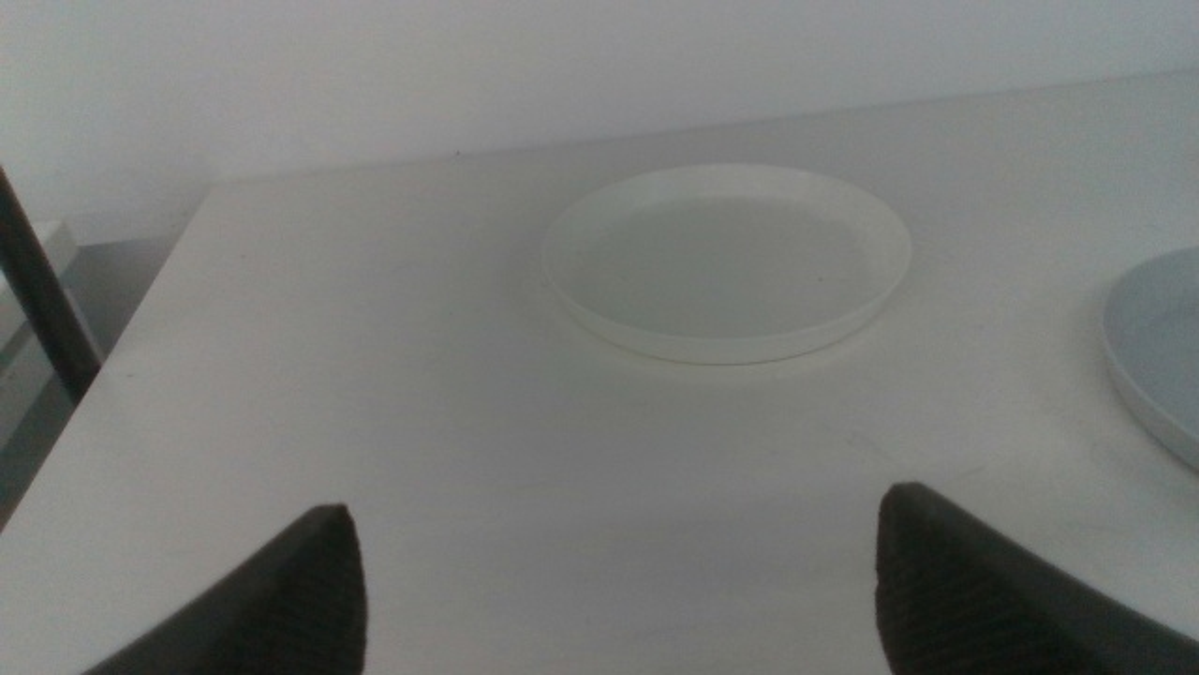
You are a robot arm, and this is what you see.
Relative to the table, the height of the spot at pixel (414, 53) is 7.6 centimetres.
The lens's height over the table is 23.0 centimetres.
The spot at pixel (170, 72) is 8.1 centimetres above the table.
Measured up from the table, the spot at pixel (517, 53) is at 6.9 centimetres.
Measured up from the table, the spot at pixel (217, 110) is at 5.4 centimetres.
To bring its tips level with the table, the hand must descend 13.9 centimetres.
